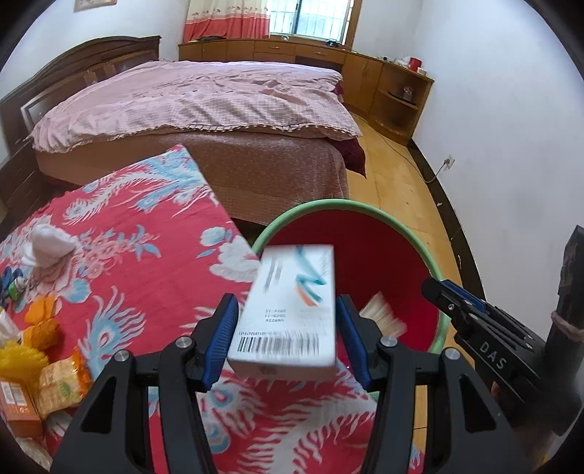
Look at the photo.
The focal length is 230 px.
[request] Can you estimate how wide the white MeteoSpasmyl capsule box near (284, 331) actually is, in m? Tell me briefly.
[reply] Width-wise, the white MeteoSpasmyl capsule box near (284, 331) comes in at 0.046 m.
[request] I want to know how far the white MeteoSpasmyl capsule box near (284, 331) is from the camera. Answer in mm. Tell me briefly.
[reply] The distance between the lens and the white MeteoSpasmyl capsule box near (284, 331) is 99 mm.
